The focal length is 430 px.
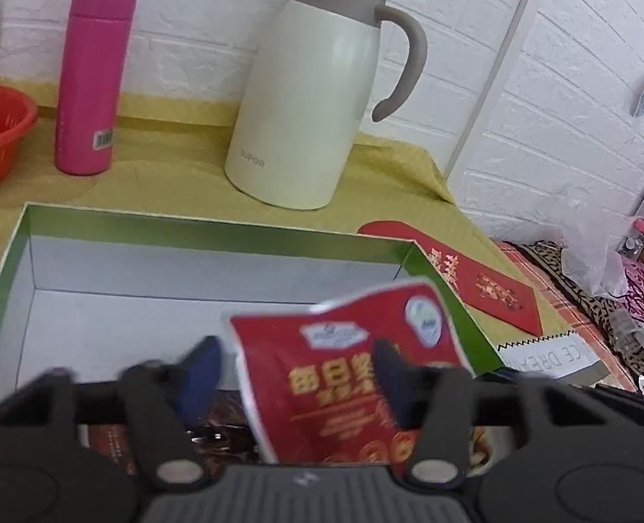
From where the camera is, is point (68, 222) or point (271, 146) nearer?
point (68, 222)

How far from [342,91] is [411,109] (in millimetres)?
221

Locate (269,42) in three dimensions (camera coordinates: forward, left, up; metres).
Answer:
(0.390, 0.051, 0.216)

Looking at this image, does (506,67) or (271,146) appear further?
(506,67)

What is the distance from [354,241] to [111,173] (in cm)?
26.5

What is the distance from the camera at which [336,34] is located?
0.366 m

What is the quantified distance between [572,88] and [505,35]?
0.730 feet

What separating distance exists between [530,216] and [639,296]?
38.9 centimetres

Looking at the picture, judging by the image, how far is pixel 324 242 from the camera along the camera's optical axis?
30.0 cm

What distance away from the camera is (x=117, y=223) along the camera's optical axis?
0.778ft

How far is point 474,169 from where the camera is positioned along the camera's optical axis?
701 millimetres

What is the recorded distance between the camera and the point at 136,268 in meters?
0.261

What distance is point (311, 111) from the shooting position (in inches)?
15.87

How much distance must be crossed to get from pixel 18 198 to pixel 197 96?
0.237 metres

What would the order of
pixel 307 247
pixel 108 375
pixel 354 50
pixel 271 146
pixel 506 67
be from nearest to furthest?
1. pixel 108 375
2. pixel 307 247
3. pixel 354 50
4. pixel 271 146
5. pixel 506 67

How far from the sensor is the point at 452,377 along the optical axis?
0.095 meters

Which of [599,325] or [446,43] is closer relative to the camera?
[446,43]

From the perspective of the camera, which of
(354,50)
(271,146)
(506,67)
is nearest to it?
(354,50)

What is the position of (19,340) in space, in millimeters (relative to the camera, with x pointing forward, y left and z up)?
(202, 173, -48)

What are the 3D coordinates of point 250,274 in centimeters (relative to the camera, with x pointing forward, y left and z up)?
(29.5, 4.9, -0.9)

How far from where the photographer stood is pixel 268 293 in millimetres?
312

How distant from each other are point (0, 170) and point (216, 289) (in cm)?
23.3

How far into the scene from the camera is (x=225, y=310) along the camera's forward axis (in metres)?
0.298
